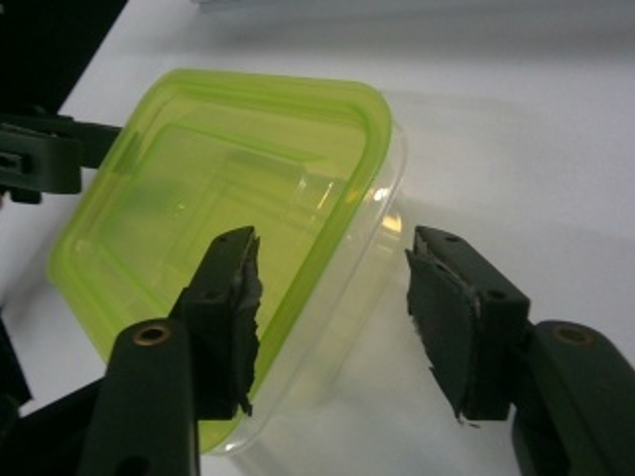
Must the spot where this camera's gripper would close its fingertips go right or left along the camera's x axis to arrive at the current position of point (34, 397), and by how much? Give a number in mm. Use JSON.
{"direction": "left", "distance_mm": 176}

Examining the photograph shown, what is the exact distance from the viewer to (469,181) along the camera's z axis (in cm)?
14.9

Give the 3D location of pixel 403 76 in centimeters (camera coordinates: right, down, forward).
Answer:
(3.6, -6.9, 18.4)

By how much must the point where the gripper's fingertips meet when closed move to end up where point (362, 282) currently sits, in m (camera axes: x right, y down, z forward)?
(0.012, 0.010, 0.045)

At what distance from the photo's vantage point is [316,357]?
15.6cm

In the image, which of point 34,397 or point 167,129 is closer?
point 167,129

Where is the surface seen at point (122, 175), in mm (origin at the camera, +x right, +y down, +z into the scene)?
(-91, -29, 198)

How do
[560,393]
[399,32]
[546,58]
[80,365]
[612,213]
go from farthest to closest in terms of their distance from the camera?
1. [80,365]
2. [399,32]
3. [546,58]
4. [612,213]
5. [560,393]

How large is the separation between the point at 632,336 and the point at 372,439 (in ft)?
0.249

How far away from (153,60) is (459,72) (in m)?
0.272

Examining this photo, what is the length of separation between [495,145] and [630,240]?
0.050m

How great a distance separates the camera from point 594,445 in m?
0.049

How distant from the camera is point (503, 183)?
142 millimetres

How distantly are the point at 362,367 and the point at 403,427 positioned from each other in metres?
0.023

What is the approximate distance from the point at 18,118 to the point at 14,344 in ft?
0.543

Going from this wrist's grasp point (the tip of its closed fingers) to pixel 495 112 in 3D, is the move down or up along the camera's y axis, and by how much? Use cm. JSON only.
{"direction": "up", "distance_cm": 5.1}

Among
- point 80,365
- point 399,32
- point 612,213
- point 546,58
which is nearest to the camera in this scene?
point 612,213

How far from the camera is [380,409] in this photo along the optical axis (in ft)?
0.447

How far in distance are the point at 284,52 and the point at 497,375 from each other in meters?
0.220

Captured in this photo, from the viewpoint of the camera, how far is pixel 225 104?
0.181 m

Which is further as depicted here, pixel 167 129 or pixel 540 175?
pixel 167 129

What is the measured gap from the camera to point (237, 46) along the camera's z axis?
0.276 metres

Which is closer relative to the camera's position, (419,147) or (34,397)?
(419,147)

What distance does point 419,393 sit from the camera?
131 millimetres

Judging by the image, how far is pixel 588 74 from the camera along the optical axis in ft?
0.458

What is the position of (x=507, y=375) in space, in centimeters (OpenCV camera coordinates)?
(3.0, 2.2, 7.0)

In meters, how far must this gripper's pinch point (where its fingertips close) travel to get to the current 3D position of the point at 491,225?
0.058
